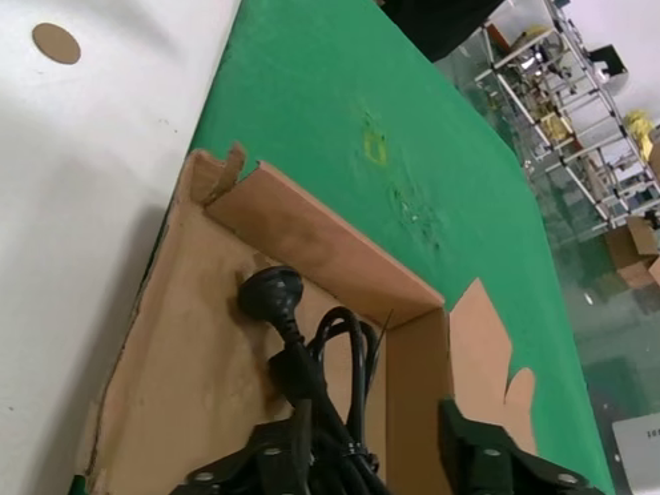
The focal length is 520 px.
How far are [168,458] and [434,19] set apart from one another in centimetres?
196.3

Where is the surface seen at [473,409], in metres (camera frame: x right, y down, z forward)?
(0.100, 0.113, 0.366)

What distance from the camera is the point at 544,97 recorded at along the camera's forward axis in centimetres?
443.6

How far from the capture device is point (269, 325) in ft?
1.011

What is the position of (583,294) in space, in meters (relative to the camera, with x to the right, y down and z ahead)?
(1.838, 0.343, 3.742)

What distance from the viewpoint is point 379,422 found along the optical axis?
34.9 cm

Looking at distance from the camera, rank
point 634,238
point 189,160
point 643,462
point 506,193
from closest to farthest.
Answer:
point 189,160 < point 506,193 < point 643,462 < point 634,238

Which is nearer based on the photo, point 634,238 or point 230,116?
point 230,116

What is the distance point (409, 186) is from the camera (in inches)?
20.67

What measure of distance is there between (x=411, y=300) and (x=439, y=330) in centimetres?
2.9

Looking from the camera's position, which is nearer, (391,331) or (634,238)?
(391,331)

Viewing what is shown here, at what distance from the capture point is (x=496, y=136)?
2.730 feet

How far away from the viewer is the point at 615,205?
5.049m

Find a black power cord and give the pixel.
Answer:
(312, 389)

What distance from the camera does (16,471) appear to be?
0.197 meters

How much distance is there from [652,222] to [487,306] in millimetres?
5447

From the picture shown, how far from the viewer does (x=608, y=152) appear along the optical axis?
4889mm

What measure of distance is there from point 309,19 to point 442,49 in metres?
1.628
